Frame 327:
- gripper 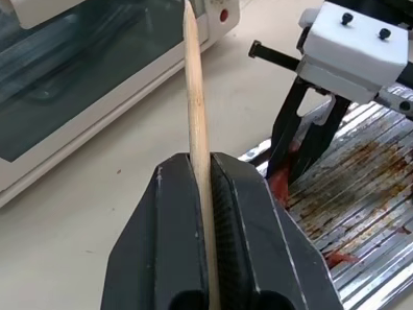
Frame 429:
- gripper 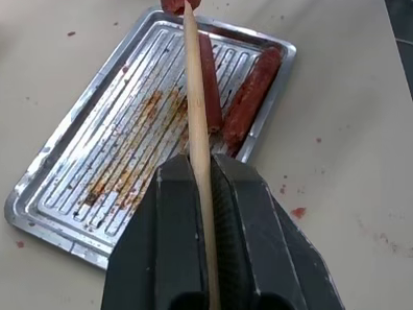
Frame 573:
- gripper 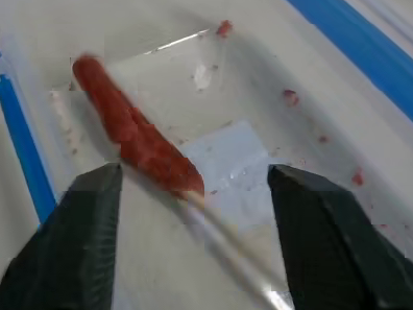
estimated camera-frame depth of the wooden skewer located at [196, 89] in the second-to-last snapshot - 12 cm
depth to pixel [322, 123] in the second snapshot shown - 28 cm
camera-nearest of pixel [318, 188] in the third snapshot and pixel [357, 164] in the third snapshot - pixel [318, 188] in the third snapshot
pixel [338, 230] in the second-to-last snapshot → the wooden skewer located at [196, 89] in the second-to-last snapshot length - 15 cm
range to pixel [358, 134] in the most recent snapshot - 20 cm
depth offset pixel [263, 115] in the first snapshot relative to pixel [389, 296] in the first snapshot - 12 cm
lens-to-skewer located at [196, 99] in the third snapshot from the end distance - 11 cm
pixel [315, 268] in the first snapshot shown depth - 7 cm
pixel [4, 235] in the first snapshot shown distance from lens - 31 cm
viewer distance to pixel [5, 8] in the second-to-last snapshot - 39 cm
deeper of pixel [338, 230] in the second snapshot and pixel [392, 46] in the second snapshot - pixel [392, 46] in the second snapshot
